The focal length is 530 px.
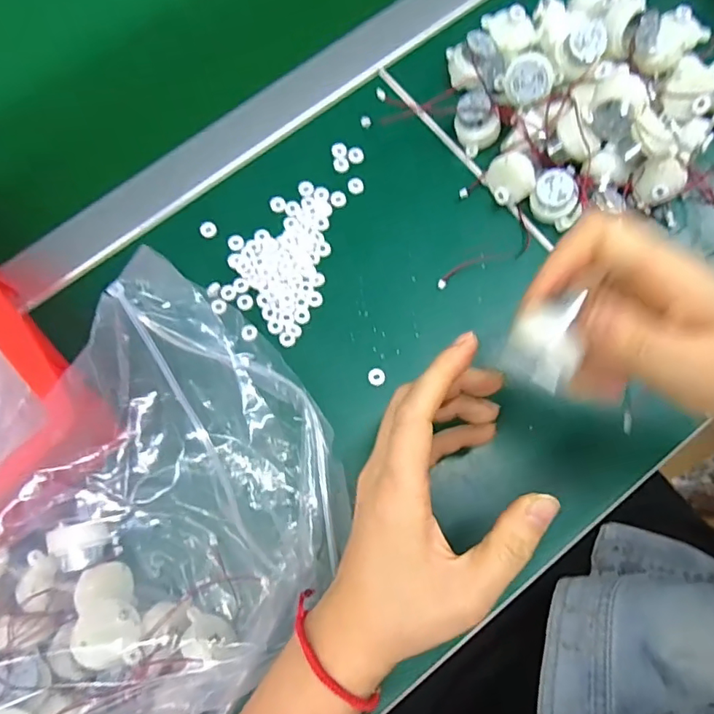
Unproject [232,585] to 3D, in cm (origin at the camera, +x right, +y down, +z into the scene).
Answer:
(-7.5, 13.8, 31.4)

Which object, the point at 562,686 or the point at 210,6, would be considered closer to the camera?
the point at 562,686

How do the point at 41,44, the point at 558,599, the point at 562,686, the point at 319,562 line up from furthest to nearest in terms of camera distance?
the point at 41,44
the point at 558,599
the point at 562,686
the point at 319,562

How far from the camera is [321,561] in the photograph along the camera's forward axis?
29.8 centimetres

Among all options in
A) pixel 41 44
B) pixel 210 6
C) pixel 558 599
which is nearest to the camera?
pixel 558 599

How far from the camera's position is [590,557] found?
447mm

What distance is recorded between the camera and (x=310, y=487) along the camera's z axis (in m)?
0.307

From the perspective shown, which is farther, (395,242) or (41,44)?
(41,44)

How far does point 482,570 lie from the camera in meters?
0.221

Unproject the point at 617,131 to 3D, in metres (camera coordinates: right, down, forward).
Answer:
(0.168, -0.145, 0.338)

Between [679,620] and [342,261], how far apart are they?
339mm

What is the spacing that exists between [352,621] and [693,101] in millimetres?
386

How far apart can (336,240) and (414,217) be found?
0.058 m

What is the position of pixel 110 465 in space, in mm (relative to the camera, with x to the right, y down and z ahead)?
(-107, 47, 230)

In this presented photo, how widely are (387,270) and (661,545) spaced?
0.331 meters

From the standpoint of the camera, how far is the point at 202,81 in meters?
0.733

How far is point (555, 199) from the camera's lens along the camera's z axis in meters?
0.353

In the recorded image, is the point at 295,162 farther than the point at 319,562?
Yes

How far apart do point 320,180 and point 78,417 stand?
0.230m

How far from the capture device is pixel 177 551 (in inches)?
12.67

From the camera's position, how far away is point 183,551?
1.057 feet

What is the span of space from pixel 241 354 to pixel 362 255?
5.23 inches

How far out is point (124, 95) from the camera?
0.708m
